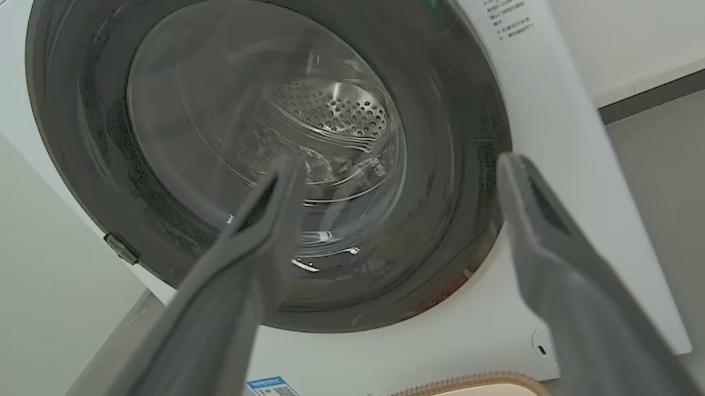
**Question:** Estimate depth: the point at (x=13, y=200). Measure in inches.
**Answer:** Roughly 50.0 in.

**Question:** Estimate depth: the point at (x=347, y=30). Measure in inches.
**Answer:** Roughly 15.8 in.

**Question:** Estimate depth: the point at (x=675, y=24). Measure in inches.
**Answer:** Roughly 33.5 in.

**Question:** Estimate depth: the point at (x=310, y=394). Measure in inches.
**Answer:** Roughly 30.5 in.

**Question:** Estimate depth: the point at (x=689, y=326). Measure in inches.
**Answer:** Roughly 23.9 in.

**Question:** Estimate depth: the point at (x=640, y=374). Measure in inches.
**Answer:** Roughly 2.5 in.

